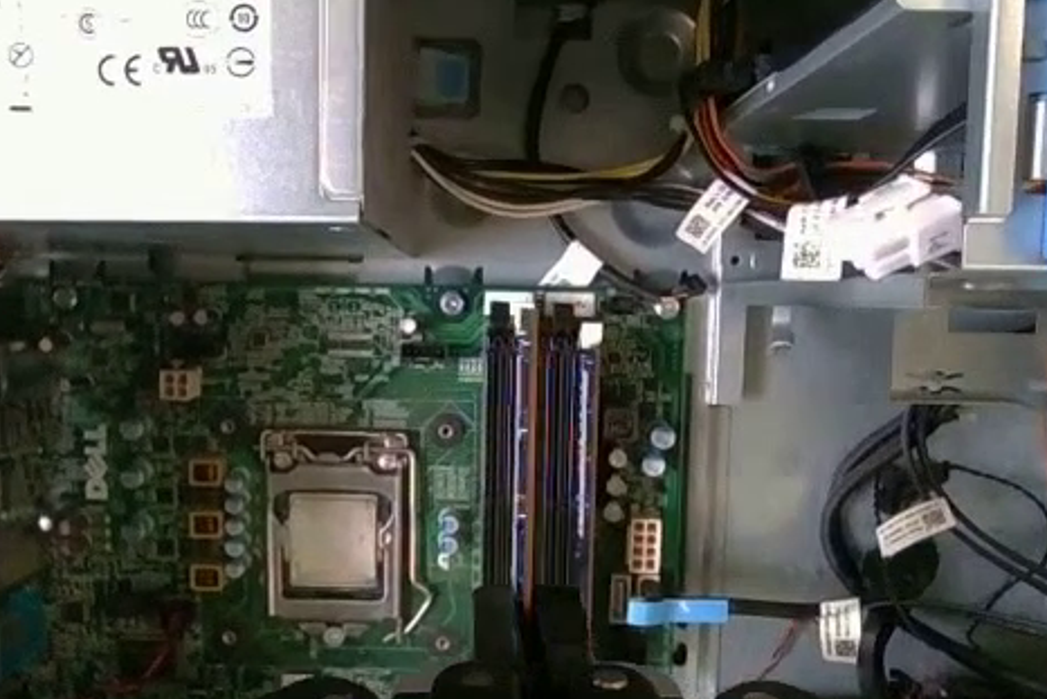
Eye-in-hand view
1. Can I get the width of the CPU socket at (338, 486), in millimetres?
I'd put it at 50 millimetres.
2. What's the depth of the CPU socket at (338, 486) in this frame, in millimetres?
Roughly 302 millimetres from the viewpoint.
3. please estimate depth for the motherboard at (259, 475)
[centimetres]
30.5 centimetres or so.
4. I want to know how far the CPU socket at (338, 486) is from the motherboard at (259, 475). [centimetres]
The distance is about 2.8 centimetres.
